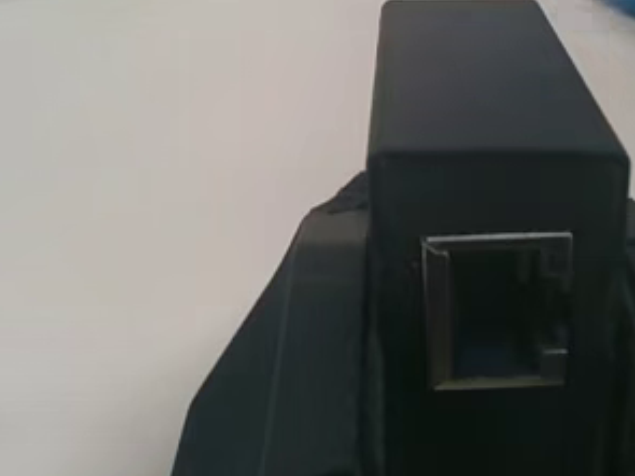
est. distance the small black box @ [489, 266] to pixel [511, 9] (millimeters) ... 42
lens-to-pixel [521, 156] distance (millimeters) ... 63
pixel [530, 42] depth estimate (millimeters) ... 86
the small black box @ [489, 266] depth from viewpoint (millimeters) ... 67
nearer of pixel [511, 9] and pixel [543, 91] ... pixel [543, 91]
